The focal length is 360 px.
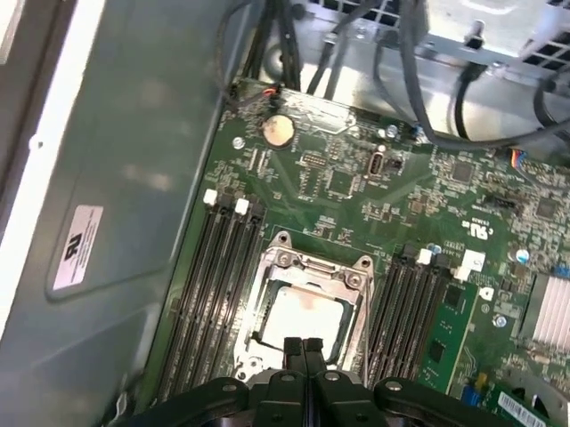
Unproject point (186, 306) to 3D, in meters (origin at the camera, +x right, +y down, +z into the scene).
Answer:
(-0.063, 0.058, 0.229)

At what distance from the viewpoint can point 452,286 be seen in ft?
0.694

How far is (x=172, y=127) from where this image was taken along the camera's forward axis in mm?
173

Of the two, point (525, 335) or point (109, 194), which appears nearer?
point (109, 194)

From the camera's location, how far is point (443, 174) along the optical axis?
229mm

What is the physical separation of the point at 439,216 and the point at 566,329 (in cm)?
10.3

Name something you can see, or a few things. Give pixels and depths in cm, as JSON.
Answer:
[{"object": "cpu cover", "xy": [312, 265], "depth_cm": 22.5}]

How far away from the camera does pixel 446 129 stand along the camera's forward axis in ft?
0.796

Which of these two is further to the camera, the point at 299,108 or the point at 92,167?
the point at 299,108

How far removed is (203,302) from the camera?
23.0cm

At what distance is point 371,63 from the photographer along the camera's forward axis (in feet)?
0.809

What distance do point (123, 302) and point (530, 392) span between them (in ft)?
0.704

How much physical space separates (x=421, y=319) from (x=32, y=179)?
21.7 centimetres

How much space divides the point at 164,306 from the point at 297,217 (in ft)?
0.349

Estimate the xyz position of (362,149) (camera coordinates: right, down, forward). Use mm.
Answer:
(52, -44, 232)

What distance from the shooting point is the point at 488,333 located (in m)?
0.225

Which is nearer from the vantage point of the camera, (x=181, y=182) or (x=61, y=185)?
(x=61, y=185)

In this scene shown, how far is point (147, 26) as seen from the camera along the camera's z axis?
125 mm
